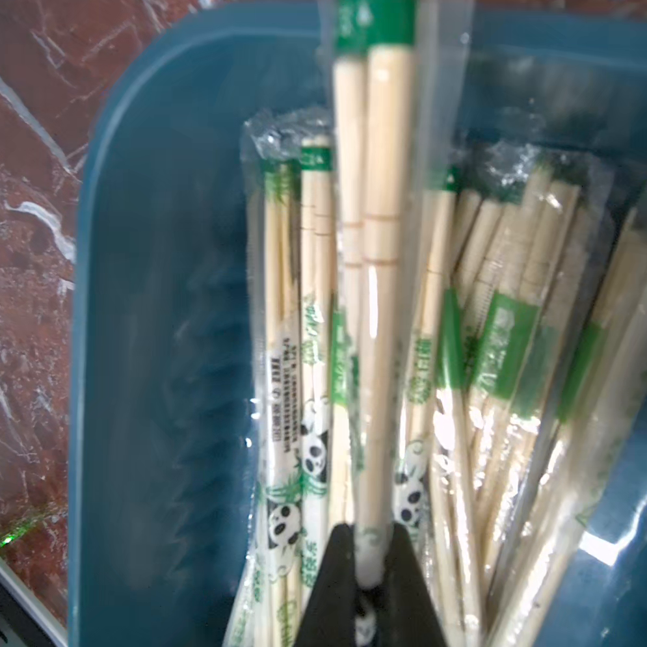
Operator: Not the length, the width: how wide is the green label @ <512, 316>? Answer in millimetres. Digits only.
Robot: 13
